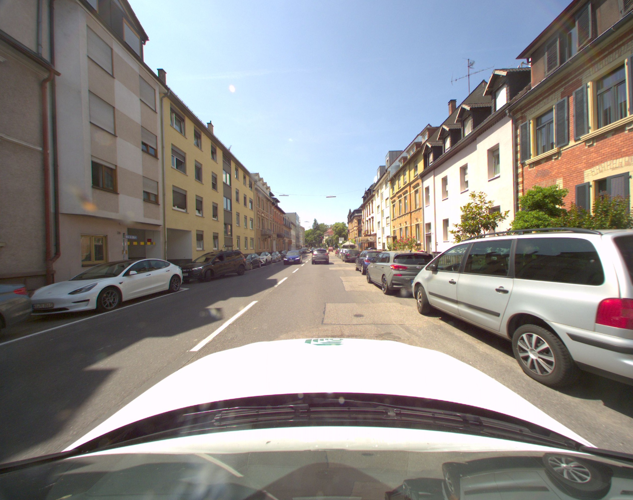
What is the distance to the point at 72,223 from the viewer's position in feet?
31.0

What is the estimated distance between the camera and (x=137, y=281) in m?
7.72

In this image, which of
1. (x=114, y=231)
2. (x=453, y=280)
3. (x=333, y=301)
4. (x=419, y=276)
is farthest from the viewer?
(x=114, y=231)

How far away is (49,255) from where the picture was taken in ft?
27.9

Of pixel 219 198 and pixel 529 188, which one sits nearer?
pixel 529 188

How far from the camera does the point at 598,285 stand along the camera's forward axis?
219 cm

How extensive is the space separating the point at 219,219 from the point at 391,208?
2168cm

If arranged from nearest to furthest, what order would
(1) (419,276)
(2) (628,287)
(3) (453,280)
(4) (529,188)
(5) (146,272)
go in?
(2) (628,287) → (3) (453,280) → (1) (419,276) → (5) (146,272) → (4) (529,188)

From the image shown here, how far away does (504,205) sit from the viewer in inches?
457

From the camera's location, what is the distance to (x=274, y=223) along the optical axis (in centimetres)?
4992

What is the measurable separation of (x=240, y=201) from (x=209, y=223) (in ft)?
29.3

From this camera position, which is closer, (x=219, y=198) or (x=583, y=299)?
(x=583, y=299)

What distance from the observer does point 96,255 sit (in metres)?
10.7

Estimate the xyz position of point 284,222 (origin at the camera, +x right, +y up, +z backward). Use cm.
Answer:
(-971, 677, -6310)

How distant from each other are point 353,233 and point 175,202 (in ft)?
215

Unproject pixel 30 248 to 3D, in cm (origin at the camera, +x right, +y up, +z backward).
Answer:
(-989, -1, -806)

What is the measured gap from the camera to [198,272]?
1240 cm

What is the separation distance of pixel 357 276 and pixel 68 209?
13.0 metres

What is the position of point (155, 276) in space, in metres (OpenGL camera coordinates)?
(-5.95, -0.99, -8.50)

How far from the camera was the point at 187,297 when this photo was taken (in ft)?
27.7

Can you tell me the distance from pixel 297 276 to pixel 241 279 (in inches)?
122

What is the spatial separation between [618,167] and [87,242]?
64.1ft

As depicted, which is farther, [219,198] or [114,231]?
[219,198]
